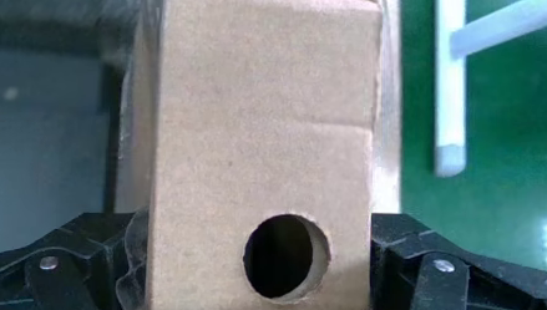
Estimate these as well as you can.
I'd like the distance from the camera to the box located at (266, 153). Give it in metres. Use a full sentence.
The depth of the box located at (266, 153) is 0.115 m.
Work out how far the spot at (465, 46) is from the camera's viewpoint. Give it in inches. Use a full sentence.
Looking through the camera, the spot at (465, 46) is about 16.9 in away.
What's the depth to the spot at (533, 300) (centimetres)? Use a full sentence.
From the viewpoint of this photo, the spot at (533, 300) is 10.9 cm away.
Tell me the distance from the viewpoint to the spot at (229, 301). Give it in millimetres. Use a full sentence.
The range from the camera to the spot at (229, 301) is 112 mm.
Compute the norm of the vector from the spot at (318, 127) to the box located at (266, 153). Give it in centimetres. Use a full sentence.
Going straight from the spot at (318, 127) to the box located at (266, 153) covers 1.3 cm.
